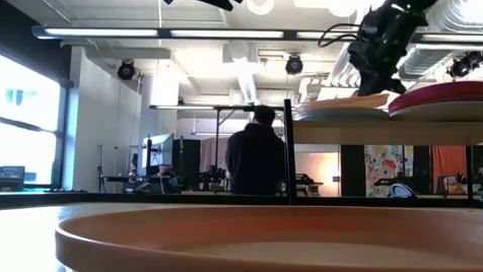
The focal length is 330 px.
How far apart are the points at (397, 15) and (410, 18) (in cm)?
2.9
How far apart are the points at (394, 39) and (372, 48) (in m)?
0.084
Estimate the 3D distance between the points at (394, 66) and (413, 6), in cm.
12.7
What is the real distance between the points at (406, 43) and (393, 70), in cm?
6.2
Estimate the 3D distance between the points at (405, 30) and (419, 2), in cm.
6.1
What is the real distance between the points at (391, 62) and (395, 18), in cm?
9.7
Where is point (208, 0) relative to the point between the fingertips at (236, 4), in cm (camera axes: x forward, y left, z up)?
-1.1, 4.6, 0.2
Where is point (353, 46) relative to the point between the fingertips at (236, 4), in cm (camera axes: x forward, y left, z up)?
10.2, -22.1, -3.6
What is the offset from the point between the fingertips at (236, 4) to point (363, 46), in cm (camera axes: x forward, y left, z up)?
8.4, -23.6, -4.2
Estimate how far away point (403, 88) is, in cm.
74.0
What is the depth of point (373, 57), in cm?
64.8
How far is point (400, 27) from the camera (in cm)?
68.5
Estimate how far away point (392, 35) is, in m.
0.688
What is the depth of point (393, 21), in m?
0.699
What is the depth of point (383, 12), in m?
0.727
